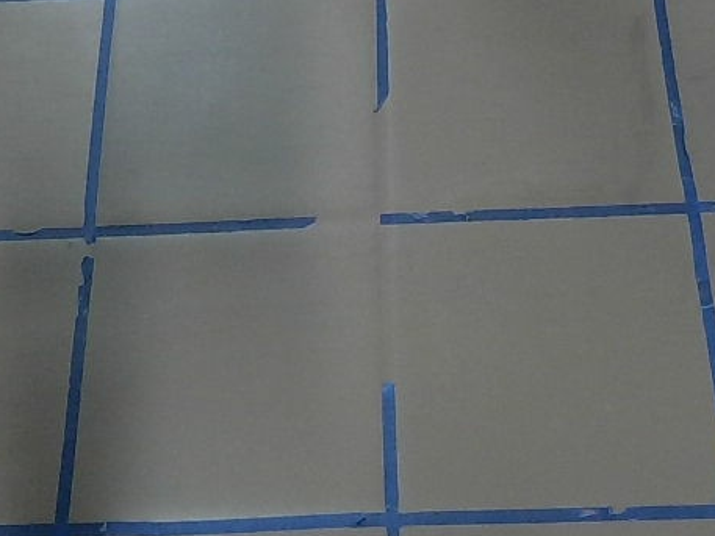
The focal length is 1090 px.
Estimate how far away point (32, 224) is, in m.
0.90
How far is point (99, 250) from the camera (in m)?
0.89
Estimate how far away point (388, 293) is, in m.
0.86
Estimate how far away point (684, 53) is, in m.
0.93
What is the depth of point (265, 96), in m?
0.94
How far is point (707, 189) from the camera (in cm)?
87.8
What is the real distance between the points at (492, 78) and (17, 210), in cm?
41.3
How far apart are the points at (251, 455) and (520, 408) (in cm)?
20.3
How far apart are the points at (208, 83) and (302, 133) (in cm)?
9.9
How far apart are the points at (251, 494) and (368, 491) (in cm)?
8.6
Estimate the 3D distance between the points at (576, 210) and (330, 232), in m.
0.20
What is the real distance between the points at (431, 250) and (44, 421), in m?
0.33
